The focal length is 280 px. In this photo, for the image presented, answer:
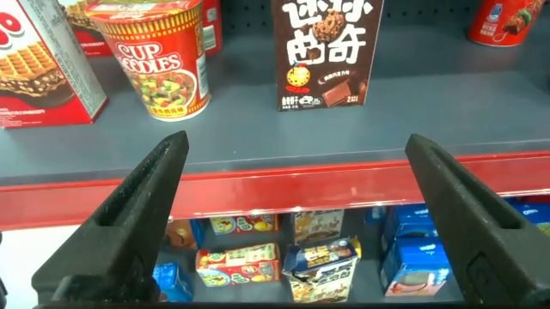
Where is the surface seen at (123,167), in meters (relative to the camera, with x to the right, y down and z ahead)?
(-0.129, 0.009, 0.241)

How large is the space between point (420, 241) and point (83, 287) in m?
0.505

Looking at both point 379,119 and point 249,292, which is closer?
point 379,119

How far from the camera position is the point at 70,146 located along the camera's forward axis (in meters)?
0.265

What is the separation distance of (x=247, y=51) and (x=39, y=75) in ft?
0.772

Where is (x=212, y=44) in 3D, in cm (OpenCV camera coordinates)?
(-8.5, -15.4, 38.6)

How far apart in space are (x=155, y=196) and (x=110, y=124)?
23.9cm

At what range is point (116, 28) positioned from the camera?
0.215 meters

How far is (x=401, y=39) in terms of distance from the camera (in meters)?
0.417

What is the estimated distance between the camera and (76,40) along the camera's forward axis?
0.272 metres

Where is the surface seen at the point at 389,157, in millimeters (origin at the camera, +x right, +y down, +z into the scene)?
(98, 0, 244)

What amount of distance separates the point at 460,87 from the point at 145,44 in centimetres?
32.3

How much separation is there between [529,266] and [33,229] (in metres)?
0.331

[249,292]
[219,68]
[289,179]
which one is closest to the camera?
[289,179]

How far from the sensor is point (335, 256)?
43.1cm

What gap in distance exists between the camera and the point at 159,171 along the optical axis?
0.097 metres

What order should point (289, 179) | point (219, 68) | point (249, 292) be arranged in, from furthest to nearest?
point (249, 292) > point (219, 68) > point (289, 179)

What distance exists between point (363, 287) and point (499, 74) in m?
0.403

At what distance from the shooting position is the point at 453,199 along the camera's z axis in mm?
93

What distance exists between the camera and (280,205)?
24.4 cm

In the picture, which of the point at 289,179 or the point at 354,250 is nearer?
the point at 289,179

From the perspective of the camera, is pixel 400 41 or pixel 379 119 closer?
pixel 379 119

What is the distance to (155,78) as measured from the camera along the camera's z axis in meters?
0.249
